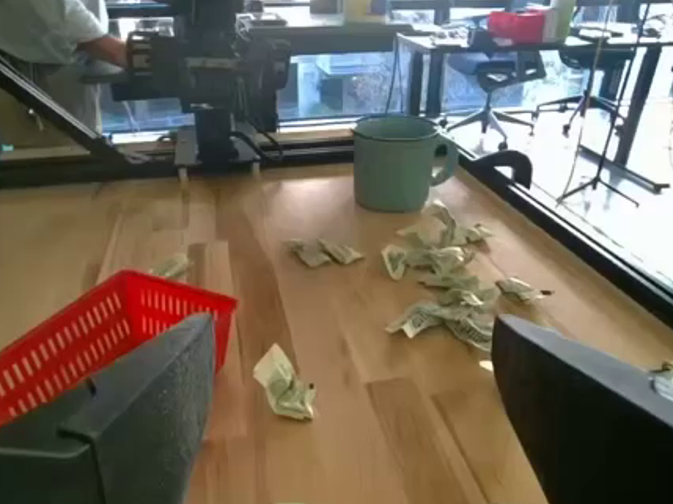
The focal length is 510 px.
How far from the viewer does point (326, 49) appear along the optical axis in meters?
1.335

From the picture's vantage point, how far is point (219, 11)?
0.562 m

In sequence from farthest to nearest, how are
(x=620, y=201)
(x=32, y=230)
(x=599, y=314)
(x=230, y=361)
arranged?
(x=620, y=201), (x=32, y=230), (x=599, y=314), (x=230, y=361)

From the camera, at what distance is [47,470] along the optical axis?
49 mm

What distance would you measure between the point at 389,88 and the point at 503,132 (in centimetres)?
105.7

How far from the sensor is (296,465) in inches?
12.78

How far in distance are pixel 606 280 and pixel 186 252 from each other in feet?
1.422

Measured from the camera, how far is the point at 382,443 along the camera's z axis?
0.342 meters

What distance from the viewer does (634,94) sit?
10.110ft

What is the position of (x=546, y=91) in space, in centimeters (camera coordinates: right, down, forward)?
(144.5, -110.9, 359.2)

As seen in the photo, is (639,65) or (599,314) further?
(639,65)

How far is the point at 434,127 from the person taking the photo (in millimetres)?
664

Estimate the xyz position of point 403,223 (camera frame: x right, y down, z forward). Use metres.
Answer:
(0.080, -0.034, 0.625)

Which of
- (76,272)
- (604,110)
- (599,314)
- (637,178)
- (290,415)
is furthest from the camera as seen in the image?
(604,110)

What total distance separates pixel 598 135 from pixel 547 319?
11.543 ft

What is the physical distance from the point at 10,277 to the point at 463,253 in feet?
1.537

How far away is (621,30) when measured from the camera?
2.861 metres

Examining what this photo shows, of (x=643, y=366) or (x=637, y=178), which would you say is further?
(x=637, y=178)

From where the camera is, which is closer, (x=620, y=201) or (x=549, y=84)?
(x=620, y=201)

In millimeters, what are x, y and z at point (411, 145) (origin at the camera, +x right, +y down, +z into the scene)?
(87, -126, 609)

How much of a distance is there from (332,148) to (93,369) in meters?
0.541

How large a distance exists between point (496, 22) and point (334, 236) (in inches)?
95.66

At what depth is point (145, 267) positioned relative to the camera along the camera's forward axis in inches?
20.66
